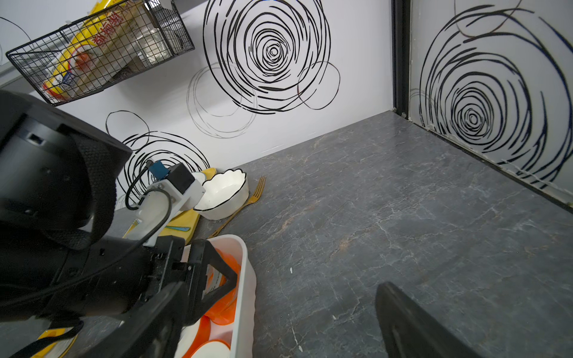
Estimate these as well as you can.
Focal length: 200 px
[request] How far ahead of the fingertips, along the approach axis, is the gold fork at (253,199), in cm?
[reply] 33 cm
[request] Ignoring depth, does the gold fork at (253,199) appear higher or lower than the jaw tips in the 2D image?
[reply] Higher
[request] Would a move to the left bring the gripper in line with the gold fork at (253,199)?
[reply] Yes
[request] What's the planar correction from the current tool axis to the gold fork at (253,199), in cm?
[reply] Left by 7 cm and down by 16 cm
